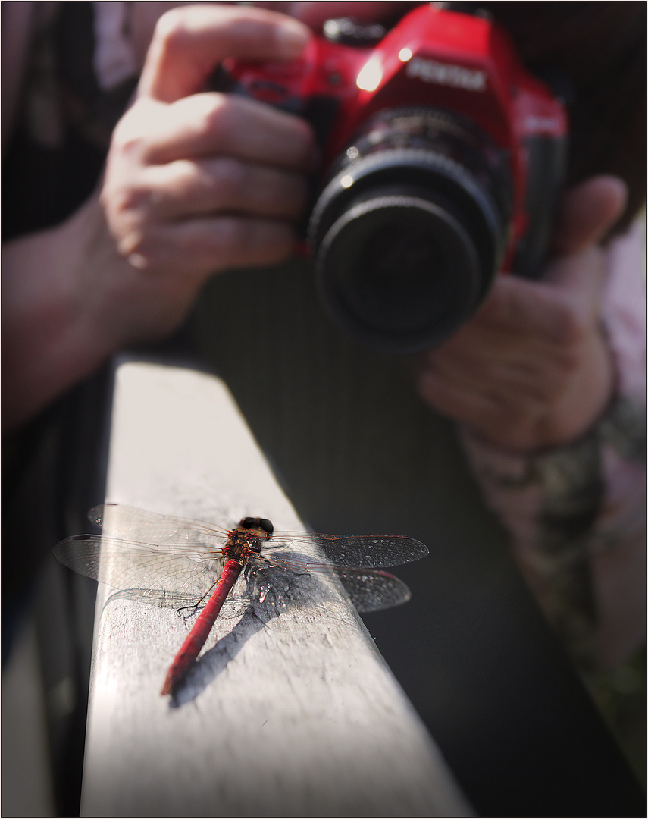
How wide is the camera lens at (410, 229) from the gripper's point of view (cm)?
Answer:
5.9
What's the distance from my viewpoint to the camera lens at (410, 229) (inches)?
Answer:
8.0
